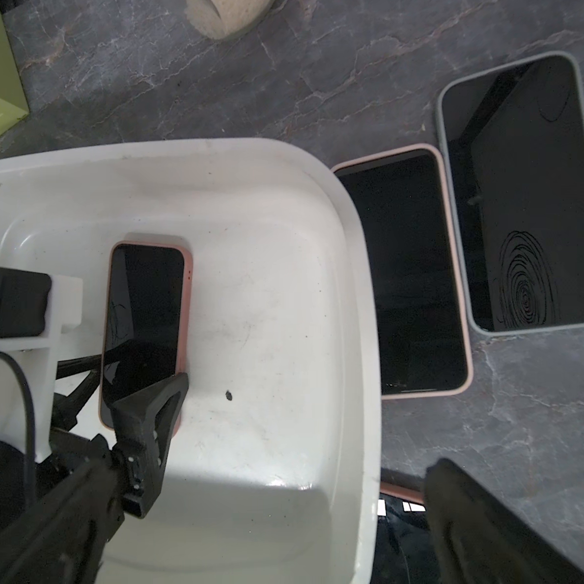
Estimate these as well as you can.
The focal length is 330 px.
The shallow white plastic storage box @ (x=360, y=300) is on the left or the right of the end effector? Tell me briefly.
It's right for the shallow white plastic storage box @ (x=360, y=300).
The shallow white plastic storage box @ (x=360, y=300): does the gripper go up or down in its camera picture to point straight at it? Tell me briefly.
I'd say up.
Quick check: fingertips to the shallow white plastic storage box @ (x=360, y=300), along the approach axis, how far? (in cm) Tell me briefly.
Still 7.7cm.
